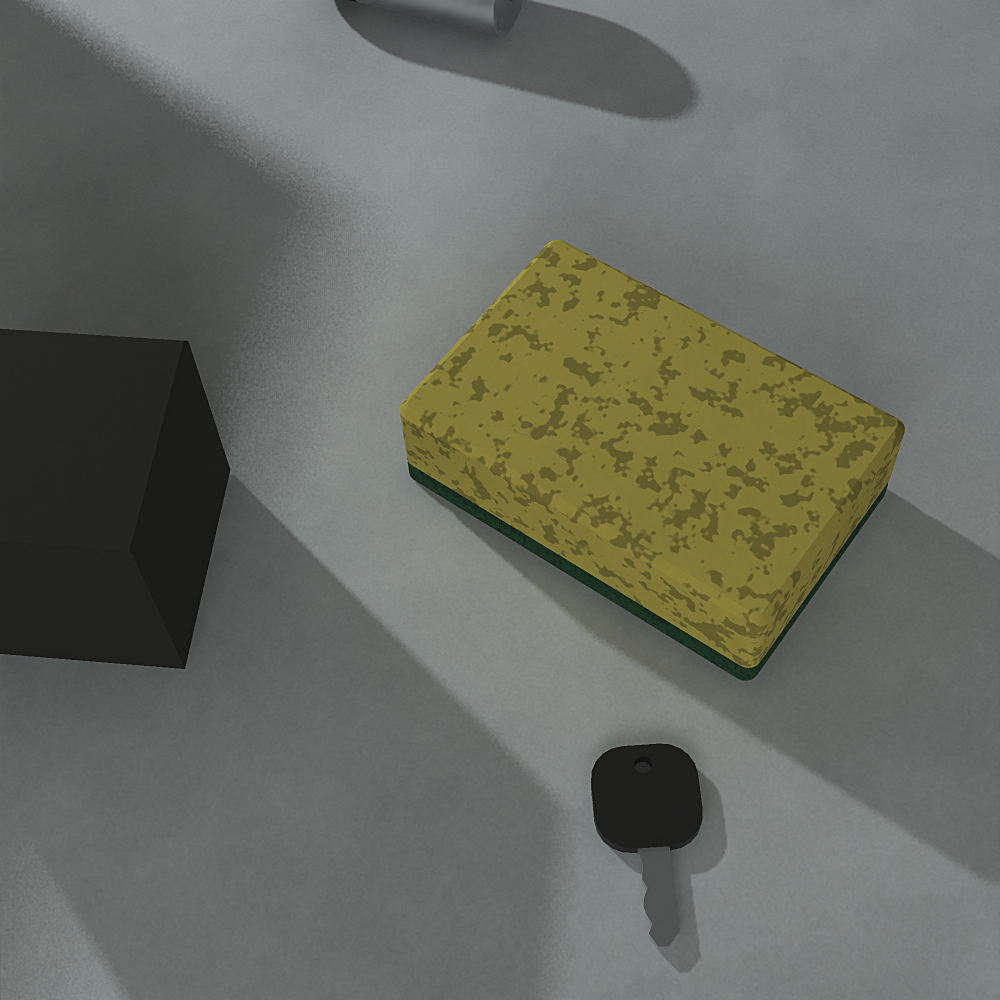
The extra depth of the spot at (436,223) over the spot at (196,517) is 7 centimeters.
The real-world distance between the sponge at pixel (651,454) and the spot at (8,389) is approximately 15 centimeters.
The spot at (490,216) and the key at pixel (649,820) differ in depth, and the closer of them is the key at pixel (649,820).
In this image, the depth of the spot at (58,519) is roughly 35 centimeters.
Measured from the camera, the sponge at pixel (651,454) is 38 centimeters away.
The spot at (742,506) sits 37 centimeters from the camera.
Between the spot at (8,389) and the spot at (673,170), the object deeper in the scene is the spot at (673,170).
